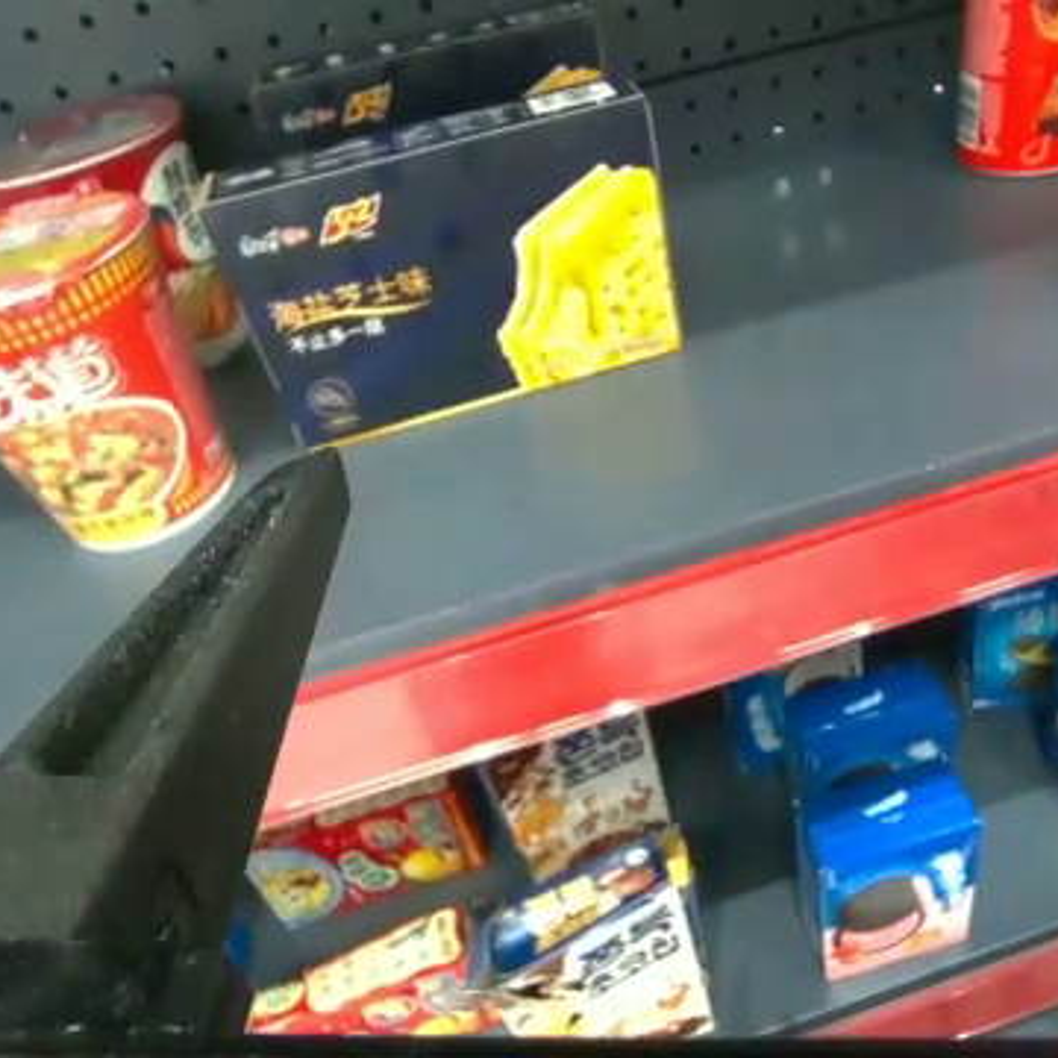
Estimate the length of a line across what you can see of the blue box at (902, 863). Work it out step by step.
Real span ≈ 10.2 cm
Endpoints: (804, 894), (978, 841)
Span in pixels = sqrt((978 - 804)^2 + (894 - 841)^2) = 182 px
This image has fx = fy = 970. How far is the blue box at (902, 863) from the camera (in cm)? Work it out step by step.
Depth = focal length * real span / span in pixels = 970 * 10.2 / 182 = 54.4 cm
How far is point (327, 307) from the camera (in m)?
0.347
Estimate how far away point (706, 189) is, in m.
0.524
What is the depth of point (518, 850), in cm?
68.3
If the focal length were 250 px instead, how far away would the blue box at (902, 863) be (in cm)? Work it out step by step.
Depth = focal length * real span / span in pixels = 250 * 10.2 / 182 = 14.0 cm
